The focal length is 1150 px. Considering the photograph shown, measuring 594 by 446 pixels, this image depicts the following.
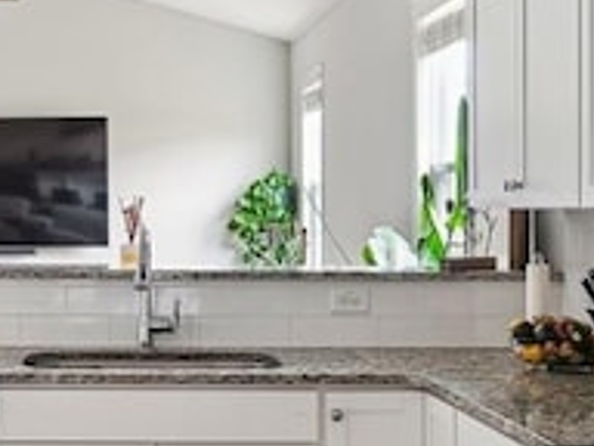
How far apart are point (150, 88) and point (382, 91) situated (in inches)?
129

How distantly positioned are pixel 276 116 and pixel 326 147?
5.34 ft

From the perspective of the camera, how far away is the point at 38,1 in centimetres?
889

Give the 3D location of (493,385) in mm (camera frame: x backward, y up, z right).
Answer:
(-2890, -390, 460)

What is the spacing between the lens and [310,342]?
3.61 m

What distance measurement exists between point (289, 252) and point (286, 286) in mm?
4946

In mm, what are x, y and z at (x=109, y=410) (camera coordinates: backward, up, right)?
(-2946, -484, -484)

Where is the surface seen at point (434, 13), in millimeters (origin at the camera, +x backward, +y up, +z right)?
(-5260, 922, 589)

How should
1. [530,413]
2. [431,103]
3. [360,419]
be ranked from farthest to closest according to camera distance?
1. [431,103]
2. [360,419]
3. [530,413]

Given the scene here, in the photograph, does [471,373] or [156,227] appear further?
[156,227]

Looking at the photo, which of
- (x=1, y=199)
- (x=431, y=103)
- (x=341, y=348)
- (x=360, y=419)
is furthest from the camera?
(x=1, y=199)

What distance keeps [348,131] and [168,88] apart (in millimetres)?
2474

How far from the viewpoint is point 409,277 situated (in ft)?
11.9

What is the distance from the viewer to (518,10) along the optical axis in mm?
3170

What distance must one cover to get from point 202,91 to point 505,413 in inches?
272

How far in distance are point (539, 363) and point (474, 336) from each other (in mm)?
537

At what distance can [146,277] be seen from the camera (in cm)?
347

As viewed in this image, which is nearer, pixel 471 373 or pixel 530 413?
pixel 530 413

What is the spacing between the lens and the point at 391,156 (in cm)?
602

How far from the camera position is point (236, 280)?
3576mm

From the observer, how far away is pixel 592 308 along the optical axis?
3104mm

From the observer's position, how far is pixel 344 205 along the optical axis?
7.18 metres

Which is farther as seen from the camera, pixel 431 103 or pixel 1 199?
pixel 1 199
